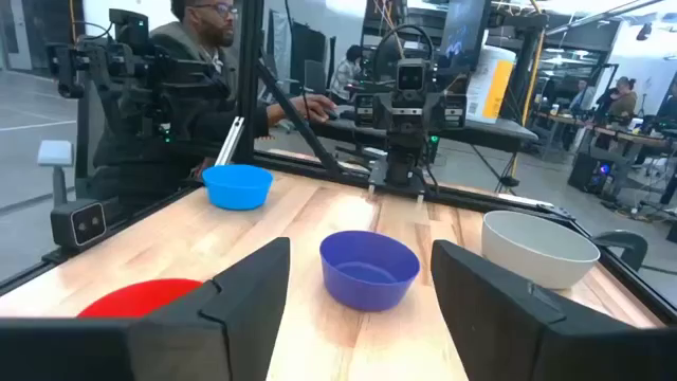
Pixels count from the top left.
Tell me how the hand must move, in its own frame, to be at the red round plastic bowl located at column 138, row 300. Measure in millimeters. 181 mm to the left, 134 mm down, 148 mm forward
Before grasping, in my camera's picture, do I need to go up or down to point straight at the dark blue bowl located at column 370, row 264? down
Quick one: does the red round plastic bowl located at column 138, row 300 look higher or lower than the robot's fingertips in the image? lower
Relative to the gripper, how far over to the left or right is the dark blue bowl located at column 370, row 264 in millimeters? 36 mm to the right
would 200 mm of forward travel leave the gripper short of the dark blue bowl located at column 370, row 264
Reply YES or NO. YES
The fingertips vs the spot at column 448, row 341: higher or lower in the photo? higher
